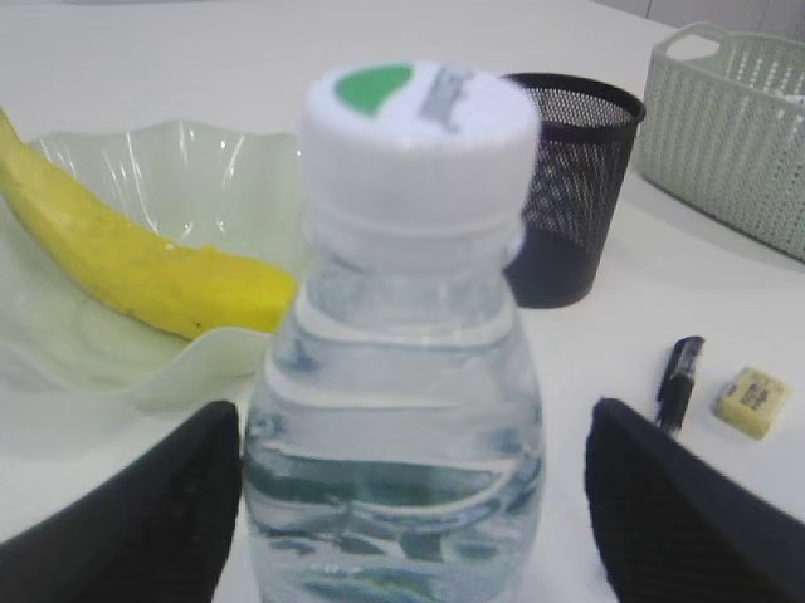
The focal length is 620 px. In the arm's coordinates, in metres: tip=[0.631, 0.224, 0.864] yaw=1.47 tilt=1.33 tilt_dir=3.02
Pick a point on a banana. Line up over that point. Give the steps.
Banana: at (127, 264)
Spot straight below the gripper: (414, 443)
Gap right in the image: about -0.126 m
Gap up in the image: about 0.160 m
Image right, in the arm's axes = (cos(yaw), sin(yaw)) = (cos(1.47), sin(1.47)) = (0.101, 0.995)
Image up, in the arm's axes = (-sin(yaw), cos(yaw)) = (-0.995, 0.101)
Move = gap right * image right + gap up * image up = -0.126 * (0.101, 0.995) + 0.160 * (-0.995, 0.101) = (-0.172, -0.109) m
Target = tip + move = (0.631, 0.224) + (-0.172, -0.109) = (0.459, 0.115) m
Length of the move = sqrt((-0.172)^2 + (-0.109)^2) = 0.204 m
Lined up before the move (within 0.02 m)? 0.204 >= 0.02, so no
